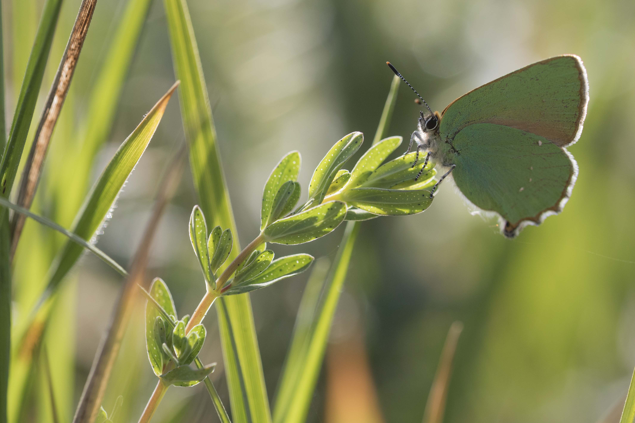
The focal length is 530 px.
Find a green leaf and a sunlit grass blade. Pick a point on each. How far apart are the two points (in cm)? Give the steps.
Green leaf: at (154, 326), depth ≈ 4.9 cm
Sunlit grass blade: at (98, 208), depth ≈ 5.7 cm
Difference across the image ≈ 1.4 cm
Depth difference = 5.7 - 4.9 = 0.8 cm
Total distance = √(difference across the image² + depth difference²) = √(1.4² + 0.8²) = 1.6 cm
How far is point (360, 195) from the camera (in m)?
0.058
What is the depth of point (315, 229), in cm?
5.1
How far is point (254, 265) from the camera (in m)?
0.051
